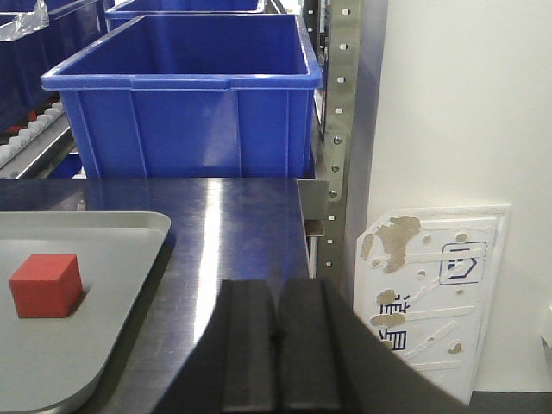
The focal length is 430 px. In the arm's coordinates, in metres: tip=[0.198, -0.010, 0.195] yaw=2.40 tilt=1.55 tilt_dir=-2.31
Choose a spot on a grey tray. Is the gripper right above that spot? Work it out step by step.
Grey tray: at (53, 358)
Where the gripper would land: (275, 298)
Offset right in the image ~ -0.162 m
Offset up in the image ~ 0.132 m (measured parallel to the ground, though from here the point appears below the landing spot)
Image right, in the arm's axes = (cos(yaw), sin(yaw)) = (cos(2.40), sin(2.40)) = (-0.737, 0.675)
Image up, in the arm's axes = (-sin(yaw), cos(yaw)) = (-0.675, -0.737)
Move = offset right * image right + offset up * image up = -0.162 * (-0.737, 0.675) + 0.132 * (-0.675, -0.737) = (0.030, -0.207) m
Target = tip + move = (0.198, -0.010) + (0.030, -0.207) = (0.228, -0.217) m
Length of the move = sqrt(0.030**2 + (-0.207)**2) = 0.209 m
Lined up (within 0.02 m)? 0.209 >= 0.02, so no
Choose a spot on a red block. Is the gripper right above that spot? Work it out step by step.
Red block: at (47, 284)
Where the gripper would land: (275, 298)
Offset right in the image ~ -0.176 m
Offset up in the image ~ 0.171 m
Image right, in the arm's axes = (cos(yaw), sin(yaw)) = (cos(2.40), sin(2.40)) = (-0.737, 0.675)
Image up, in the arm's axes = (-sin(yaw), cos(yaw)) = (-0.675, -0.737)
Move = offset right * image right + offset up * image up = -0.176 * (-0.737, 0.675) + 0.171 * (-0.675, -0.737) = (0.014, -0.245) m
Target = tip + move = (0.198, -0.010) + (0.014, -0.245) = (0.212, -0.255) m
Length of the move = sqrt(0.014**2 + (-0.245)**2) = 0.245 m
Lined up (within 0.02 m)? 0.245 >= 0.02, so no
